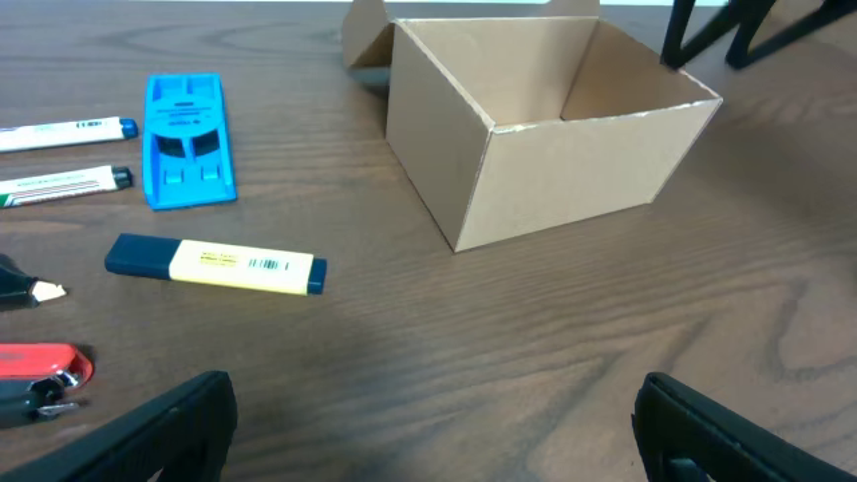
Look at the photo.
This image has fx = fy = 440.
I'd like the real length of the highlighter at (150, 256), please. Report lengths in centimetres. Reply in plain English.
The longest measurement of the highlighter at (150, 256) is around 11.5 cm.
Tell me how far into the scene the white marker at (24, 138) sits, measured from the camera. Report lengths in centimetres. Reply in plain English.
In this image, the depth of the white marker at (24, 138) is roughly 28.9 cm.
Grasp planning: width of the highlighter at (150, 256)? Report lengths in centimetres. Reply in plain English.
From the image, the width of the highlighter at (150, 256) is estimated at 2.4 cm.
Depth of the highlighter at (150, 256) from the viewer? Report lengths in centimetres. Reply in plain English.
Looking through the camera, the highlighter at (150, 256) is about 23.6 cm away.
I need the actual distance from the highlighter at (150, 256) to the white marker at (24, 138), not the on-screen one. Report lengths in centimetres. Reply in plain English.
Measured in 3D, the distance from the highlighter at (150, 256) to the white marker at (24, 138) is 15.3 cm.
